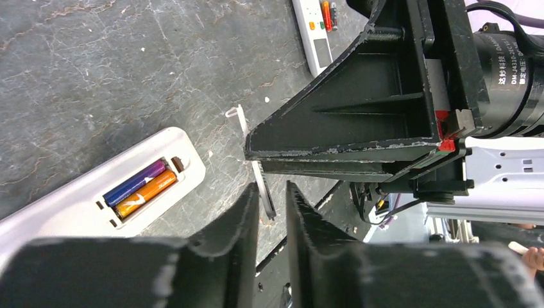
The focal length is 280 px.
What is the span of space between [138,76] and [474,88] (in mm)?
206

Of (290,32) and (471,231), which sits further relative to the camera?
(471,231)

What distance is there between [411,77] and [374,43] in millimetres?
26

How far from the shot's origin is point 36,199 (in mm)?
154

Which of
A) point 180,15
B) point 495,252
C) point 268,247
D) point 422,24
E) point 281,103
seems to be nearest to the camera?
point 495,252

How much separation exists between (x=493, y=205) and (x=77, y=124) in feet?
2.72

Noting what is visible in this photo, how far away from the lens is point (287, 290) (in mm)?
309

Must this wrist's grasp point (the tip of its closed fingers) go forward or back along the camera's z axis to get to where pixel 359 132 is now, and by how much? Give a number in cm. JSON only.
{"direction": "back", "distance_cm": 2.1}

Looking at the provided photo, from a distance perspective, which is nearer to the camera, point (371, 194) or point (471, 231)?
point (371, 194)

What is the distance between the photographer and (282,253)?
0.31m

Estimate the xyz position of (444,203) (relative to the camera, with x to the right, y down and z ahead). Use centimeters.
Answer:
(25.2, 7.3, 41.1)

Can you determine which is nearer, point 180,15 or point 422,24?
point 422,24

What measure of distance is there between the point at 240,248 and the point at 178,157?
0.466 ft

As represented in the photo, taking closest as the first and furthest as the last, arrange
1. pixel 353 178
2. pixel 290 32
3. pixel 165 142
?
1. pixel 353 178
2. pixel 165 142
3. pixel 290 32

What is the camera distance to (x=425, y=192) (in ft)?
1.39

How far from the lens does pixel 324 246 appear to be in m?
0.07

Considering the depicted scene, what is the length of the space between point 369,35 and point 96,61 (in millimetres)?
171

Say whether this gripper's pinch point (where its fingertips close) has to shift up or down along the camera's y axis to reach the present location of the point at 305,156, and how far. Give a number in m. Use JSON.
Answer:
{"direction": "up", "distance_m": 0.019}

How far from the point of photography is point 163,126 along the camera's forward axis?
214mm

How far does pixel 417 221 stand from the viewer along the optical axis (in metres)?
0.71

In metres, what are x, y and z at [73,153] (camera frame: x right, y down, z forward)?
(-0.125, -0.001, 0.168)

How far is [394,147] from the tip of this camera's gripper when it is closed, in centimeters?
6.6

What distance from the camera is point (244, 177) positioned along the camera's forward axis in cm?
27.5

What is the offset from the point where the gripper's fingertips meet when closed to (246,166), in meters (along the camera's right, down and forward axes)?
(-0.028, -0.007, 0.127)

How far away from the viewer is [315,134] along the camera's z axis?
0.13 meters

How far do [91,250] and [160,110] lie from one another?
19.7 cm

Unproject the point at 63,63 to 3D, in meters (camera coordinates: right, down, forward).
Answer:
(-0.130, -0.056, 0.167)
